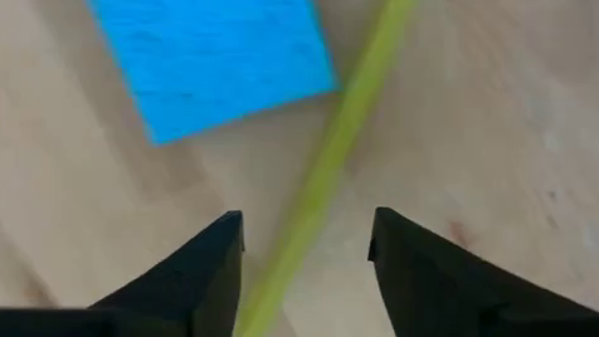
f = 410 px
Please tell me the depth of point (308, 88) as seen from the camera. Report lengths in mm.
116 mm
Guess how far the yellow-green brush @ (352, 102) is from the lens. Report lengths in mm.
130 mm
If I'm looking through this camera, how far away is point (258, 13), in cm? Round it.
11 cm
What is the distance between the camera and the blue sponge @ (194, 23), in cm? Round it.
11 cm
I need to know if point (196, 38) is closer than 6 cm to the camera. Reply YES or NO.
NO
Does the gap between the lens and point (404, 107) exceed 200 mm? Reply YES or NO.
NO
